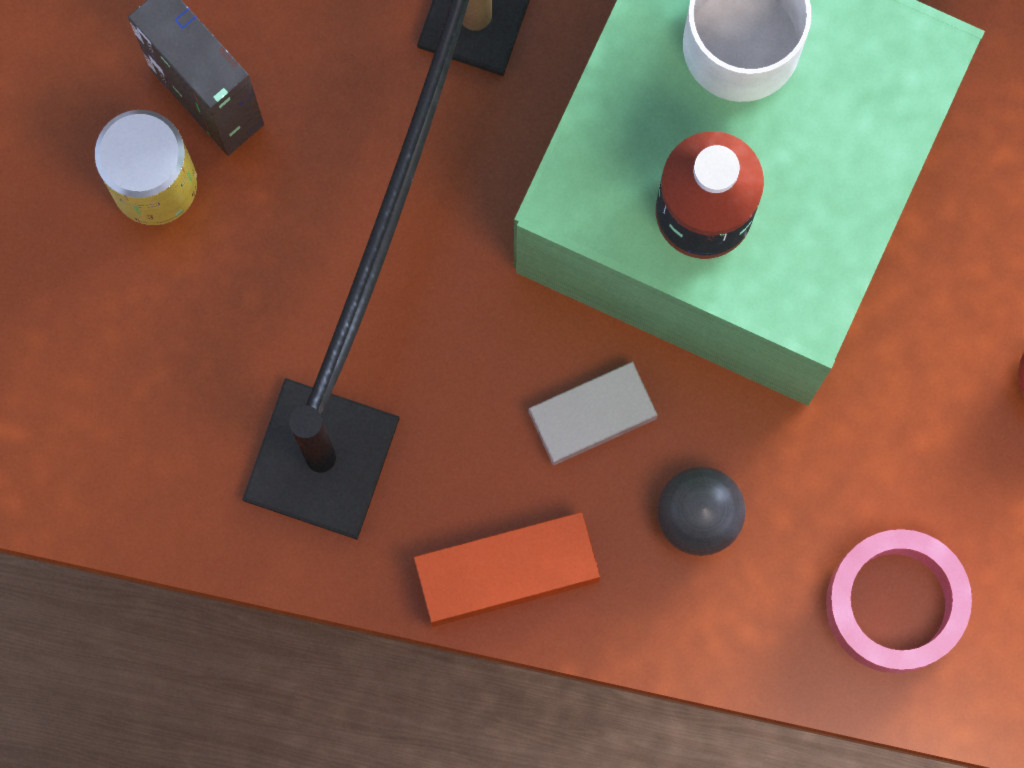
Less than 200 cm between the lens and the ball seen at [701, 511]? Answer yes or no.
No.
Is the surface at [541, 687] in front of the box seen at [198, 71], as seen from the camera? Answer yes or no.
No.
Please compute the straight-line distance between the ball seen at [701, 511] and the block seen at [592, 413]. [cm]
12 cm.
